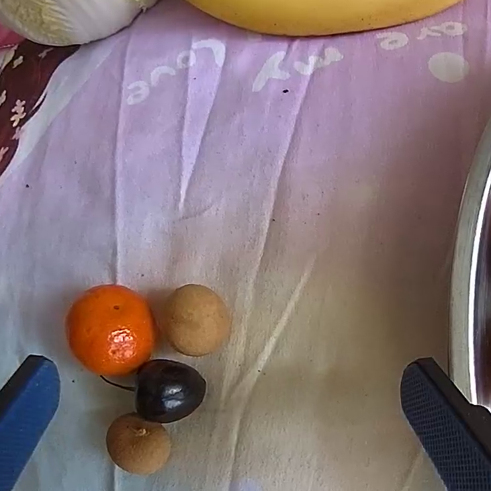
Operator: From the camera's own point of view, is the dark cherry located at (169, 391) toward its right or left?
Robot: Left
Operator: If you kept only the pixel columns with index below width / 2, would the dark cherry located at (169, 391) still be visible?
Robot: Yes
